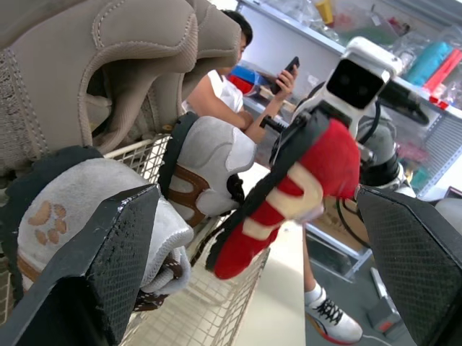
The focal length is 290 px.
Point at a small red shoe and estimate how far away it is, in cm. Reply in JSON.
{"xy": [316, 165], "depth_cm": 18.4}
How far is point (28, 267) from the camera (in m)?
0.118
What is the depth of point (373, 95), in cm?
24.1
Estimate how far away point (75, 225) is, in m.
0.115
